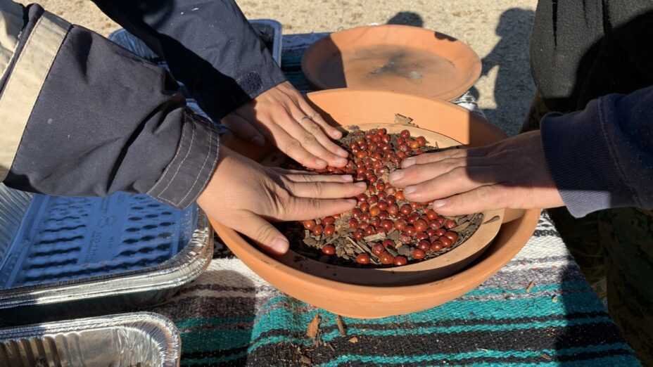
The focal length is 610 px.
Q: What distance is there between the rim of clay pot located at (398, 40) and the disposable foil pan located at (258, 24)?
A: ~24.1 cm
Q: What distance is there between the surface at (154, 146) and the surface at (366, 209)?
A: ~24.0 cm
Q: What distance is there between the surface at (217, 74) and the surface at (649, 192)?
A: ~47.6 cm
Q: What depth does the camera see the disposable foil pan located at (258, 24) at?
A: ~103.2 cm
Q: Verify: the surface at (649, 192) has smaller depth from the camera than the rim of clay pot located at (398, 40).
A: yes
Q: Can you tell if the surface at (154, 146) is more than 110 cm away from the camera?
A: no
